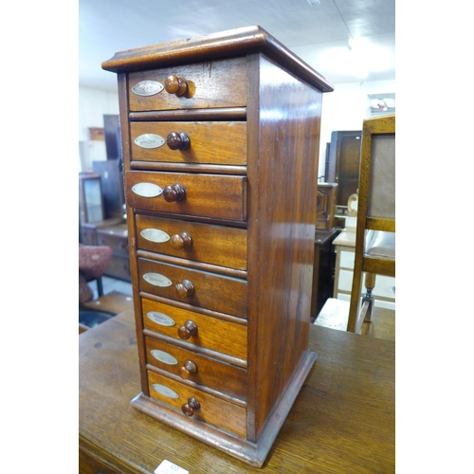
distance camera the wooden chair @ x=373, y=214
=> approximately 58.6 inches
